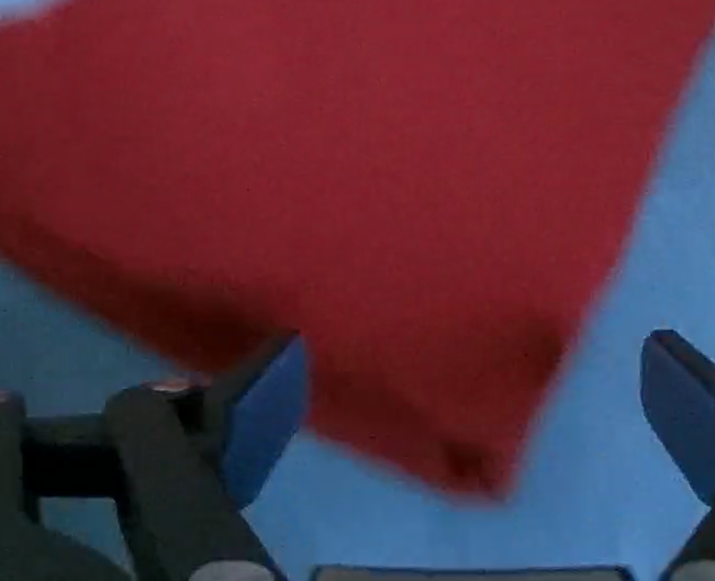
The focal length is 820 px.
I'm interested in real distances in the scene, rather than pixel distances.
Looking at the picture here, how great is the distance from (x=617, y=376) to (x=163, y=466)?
0.138m

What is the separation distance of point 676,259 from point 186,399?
16.2 centimetres

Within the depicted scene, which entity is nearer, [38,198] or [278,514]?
[278,514]

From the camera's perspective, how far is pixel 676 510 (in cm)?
16.7

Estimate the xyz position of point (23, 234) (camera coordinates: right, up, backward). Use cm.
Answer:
(-9.9, 1.4, -22.7)

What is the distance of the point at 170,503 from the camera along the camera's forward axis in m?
0.076

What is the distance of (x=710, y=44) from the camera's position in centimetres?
29.1

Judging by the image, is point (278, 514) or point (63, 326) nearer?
point (278, 514)

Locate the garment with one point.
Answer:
(346, 124)

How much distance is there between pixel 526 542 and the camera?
165 mm

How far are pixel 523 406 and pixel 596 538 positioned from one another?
0.035 m

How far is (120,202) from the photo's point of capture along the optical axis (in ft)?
0.752

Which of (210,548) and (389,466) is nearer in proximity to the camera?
(210,548)

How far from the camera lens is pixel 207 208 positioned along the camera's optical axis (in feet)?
0.744

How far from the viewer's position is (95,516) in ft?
0.520

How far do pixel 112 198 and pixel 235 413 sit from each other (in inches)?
5.75

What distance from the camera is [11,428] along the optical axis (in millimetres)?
87

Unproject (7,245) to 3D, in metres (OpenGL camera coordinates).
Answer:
(-0.104, 0.010, -0.227)
